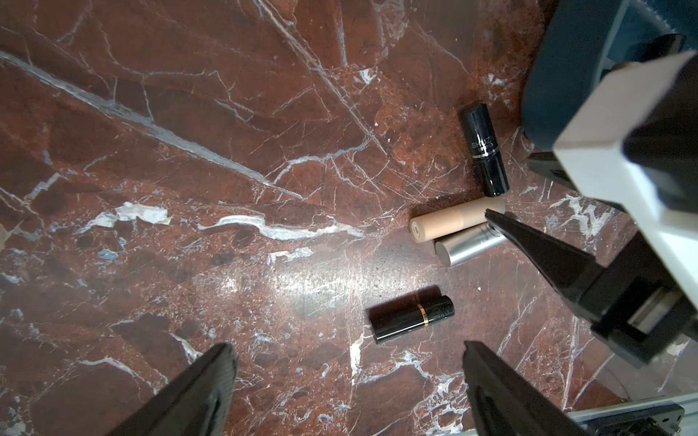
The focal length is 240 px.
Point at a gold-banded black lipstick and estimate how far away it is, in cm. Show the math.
Location: (412, 318)
Endpoints: (373, 331), (452, 303)
Size in pixels = sqrt((452 - 373)^2 + (331 - 303)^2) = 84 px
True size ≈ 7.8 cm
Distance = focal length * true size / size in pixels = 240 * 7.8 / 84 = 22.3 cm
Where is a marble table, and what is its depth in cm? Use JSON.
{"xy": [188, 150], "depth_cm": 16.7}
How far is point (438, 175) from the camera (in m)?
0.214
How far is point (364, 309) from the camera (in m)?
0.226
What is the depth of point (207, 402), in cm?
8.0
